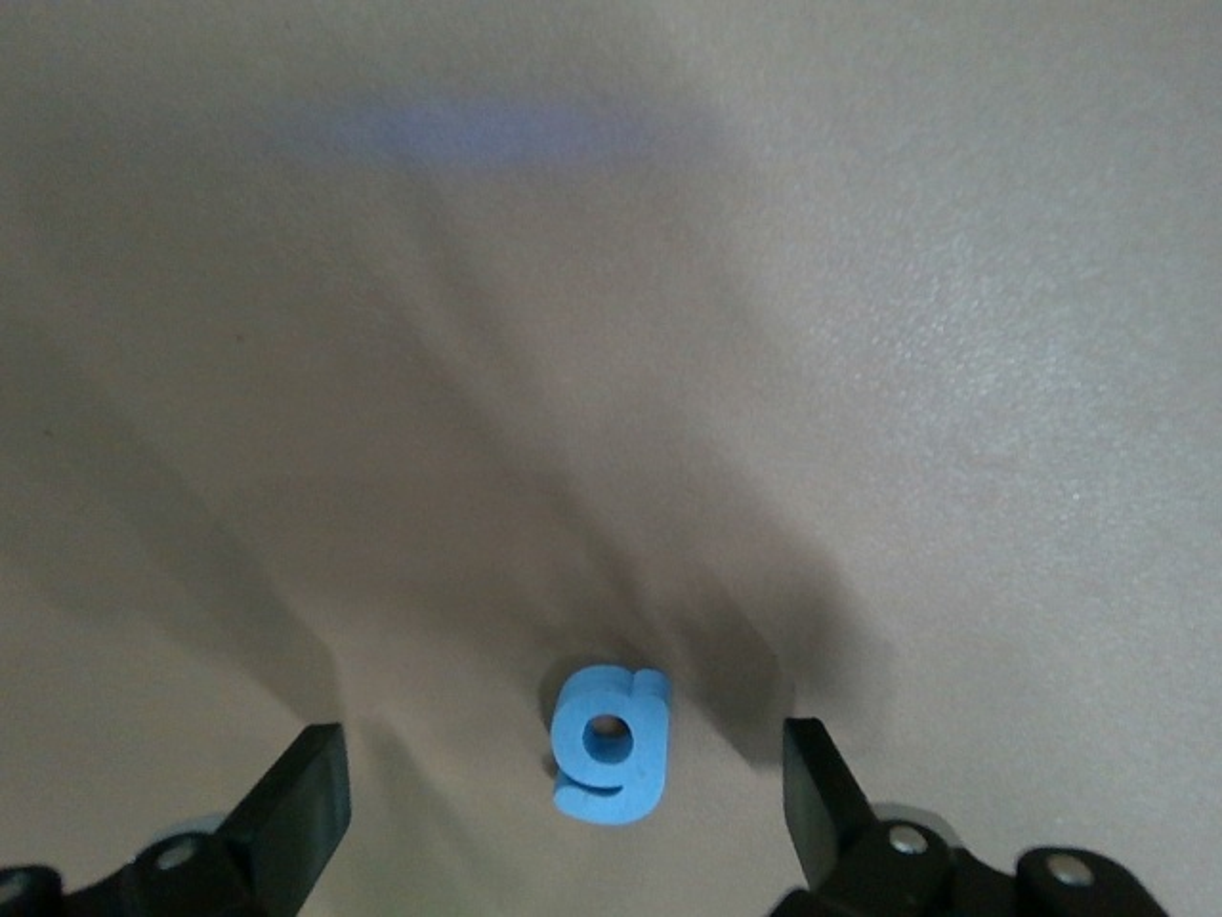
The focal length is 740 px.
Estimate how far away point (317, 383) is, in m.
0.14
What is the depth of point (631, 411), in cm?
13.7
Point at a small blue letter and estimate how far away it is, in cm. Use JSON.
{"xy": [613, 711], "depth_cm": 14.6}
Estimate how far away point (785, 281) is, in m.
0.13
